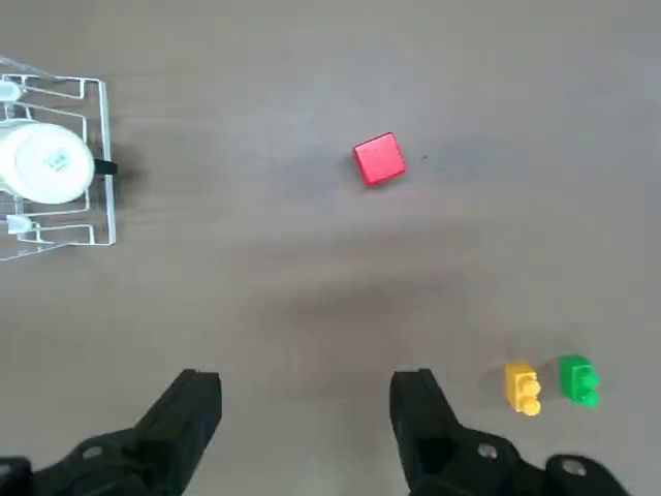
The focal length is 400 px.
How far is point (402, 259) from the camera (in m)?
0.592
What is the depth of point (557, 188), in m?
0.574
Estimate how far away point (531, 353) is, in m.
0.622
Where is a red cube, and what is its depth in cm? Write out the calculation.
Location: (379, 160)
Endpoints: (370, 138), (388, 181)
Apparent size = √((388 - 370)² + (181 - 138)²) = 47 px
Actual size ≈ 5.3 cm
Distance = focal length · actual size / apparent size = 400 · 5.3 / 47 = 45.1 cm
